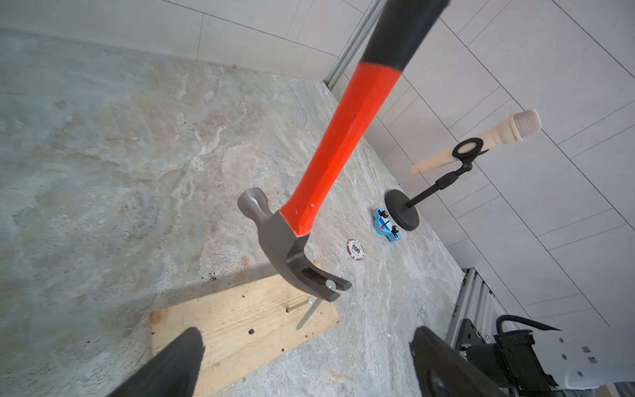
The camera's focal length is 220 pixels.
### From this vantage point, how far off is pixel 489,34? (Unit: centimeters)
50.5 centimeters

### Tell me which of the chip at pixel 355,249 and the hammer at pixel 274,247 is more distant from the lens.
the chip

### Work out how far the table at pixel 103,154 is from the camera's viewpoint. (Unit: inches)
10.5 inches

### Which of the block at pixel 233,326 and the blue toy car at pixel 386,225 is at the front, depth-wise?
the block

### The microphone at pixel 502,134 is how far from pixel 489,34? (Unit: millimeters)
261 millimeters

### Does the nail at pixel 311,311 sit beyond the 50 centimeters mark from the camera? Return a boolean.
false

